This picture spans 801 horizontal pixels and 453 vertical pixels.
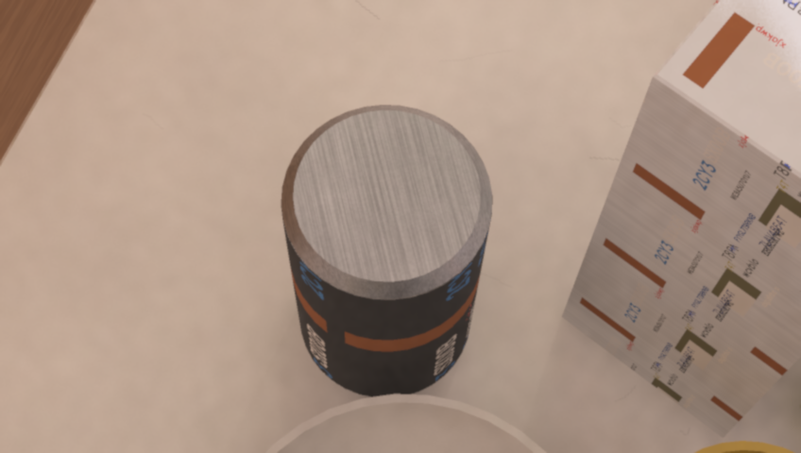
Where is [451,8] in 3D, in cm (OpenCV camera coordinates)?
(2.2, -9.4, 60.0)

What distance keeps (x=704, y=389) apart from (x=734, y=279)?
0.093m

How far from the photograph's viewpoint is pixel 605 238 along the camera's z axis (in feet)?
1.516

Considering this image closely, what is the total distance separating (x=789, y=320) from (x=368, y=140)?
0.457 feet

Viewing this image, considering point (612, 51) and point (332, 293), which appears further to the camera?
point (612, 51)

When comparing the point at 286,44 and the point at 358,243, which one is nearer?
the point at 358,243

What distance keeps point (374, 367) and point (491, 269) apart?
8.4cm

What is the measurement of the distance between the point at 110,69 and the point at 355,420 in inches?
7.61

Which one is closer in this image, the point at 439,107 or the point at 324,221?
the point at 324,221

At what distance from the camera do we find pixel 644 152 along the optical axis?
399 millimetres

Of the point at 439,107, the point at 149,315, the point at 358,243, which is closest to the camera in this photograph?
the point at 358,243

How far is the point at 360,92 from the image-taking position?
1.914 feet

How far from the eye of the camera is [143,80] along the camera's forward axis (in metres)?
0.584

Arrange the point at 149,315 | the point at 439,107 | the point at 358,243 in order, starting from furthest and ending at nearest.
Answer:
the point at 439,107
the point at 149,315
the point at 358,243

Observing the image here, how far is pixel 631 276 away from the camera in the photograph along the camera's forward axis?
0.472 meters

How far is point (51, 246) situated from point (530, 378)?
0.642 ft

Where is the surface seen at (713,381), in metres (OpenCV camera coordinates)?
(0.110, 0.055, 0.494)

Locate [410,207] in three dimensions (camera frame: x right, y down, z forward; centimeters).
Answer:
(0.3, -0.6, 43.2)

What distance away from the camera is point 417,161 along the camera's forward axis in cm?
43.7

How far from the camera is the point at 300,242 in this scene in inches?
16.87

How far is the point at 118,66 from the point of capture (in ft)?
1.924

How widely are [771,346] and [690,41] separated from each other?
120 millimetres

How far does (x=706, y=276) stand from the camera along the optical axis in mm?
434
